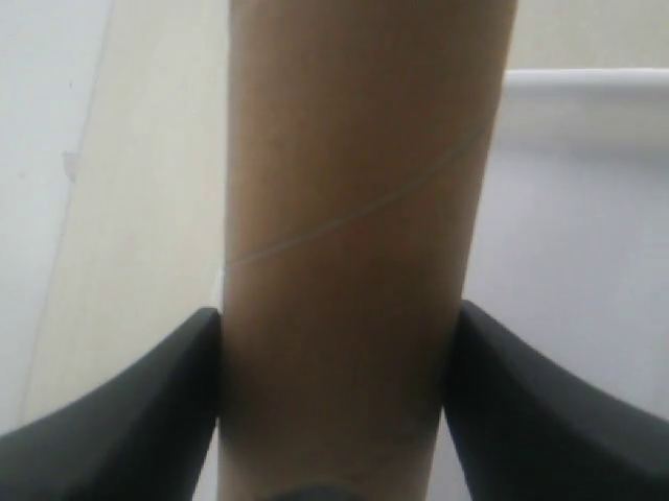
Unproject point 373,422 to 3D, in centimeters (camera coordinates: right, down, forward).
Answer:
(0.8, 3.6, 9.5)

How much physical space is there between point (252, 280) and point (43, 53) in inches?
13.60

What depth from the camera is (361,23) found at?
3.05 inches

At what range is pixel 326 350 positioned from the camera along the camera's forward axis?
0.090 m

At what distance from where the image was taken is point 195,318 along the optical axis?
0.344 feet

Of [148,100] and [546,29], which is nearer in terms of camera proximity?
[546,29]

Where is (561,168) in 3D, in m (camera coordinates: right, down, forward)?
(0.070, -0.018, 0.158)

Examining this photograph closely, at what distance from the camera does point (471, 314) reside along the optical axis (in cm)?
10.9

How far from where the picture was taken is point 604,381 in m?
0.144

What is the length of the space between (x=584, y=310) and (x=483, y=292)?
3.1cm

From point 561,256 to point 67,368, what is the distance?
0.328 meters

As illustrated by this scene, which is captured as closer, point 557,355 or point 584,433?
point 584,433

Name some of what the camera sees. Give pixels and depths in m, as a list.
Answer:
- empty cardboard tube [355,210]: 0.084 m

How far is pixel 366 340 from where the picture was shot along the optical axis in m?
0.090

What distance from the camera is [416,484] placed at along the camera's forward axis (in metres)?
0.106

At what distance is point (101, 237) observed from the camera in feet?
1.129

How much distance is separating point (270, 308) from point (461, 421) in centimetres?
4.8

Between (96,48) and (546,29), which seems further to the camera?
(96,48)
